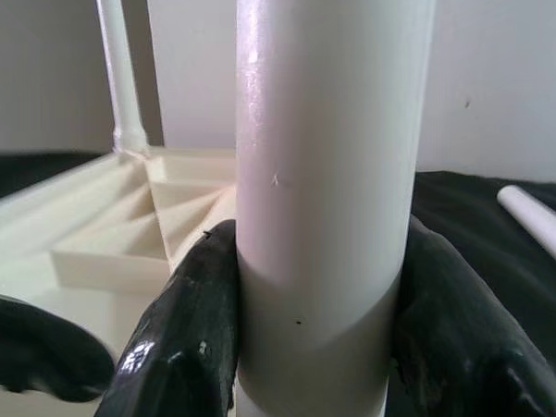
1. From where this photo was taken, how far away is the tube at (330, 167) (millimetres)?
61 millimeters
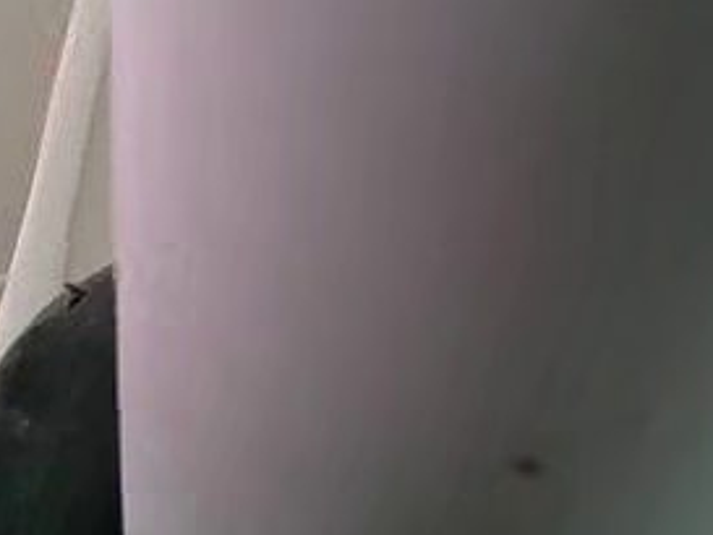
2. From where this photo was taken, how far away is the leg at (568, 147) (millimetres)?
51 millimeters
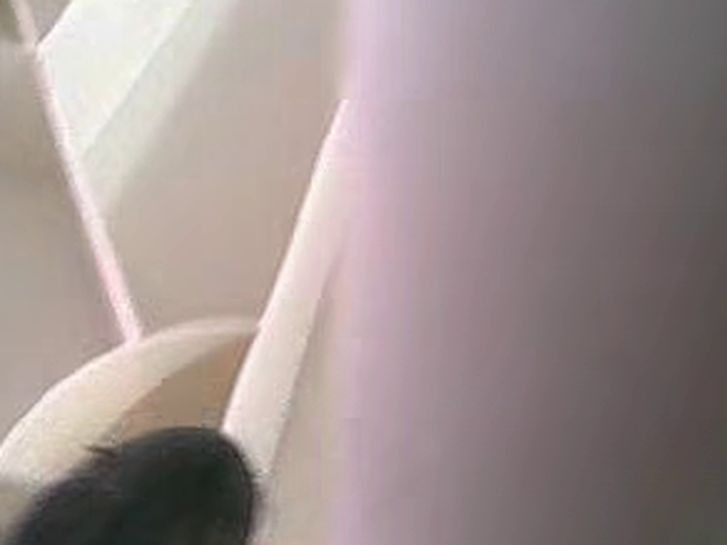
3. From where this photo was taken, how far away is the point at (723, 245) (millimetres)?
45 millimeters
